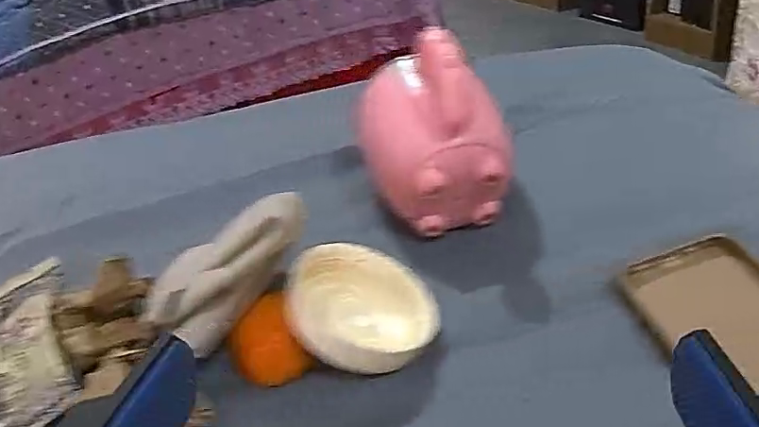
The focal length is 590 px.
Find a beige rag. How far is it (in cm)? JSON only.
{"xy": [233, 266], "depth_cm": 20.5}
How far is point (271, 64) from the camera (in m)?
1.141
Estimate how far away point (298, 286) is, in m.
0.217
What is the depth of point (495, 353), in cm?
23.0
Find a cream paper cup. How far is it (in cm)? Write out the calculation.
Position in the image: (365, 304)
Edge pixels: (293, 263), (419, 353)
Size in the image = √((419 - 293)² + (353 - 263)²) = 155 px
Actual size ≈ 6.1 cm
Depth = focal length · actual size / size in the image = 590 · 6.1 / 155 = 23.2 cm
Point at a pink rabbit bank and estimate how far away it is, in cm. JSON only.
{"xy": [436, 153], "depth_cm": 26.9}
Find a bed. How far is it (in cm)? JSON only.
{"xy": [54, 30], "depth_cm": 87.5}
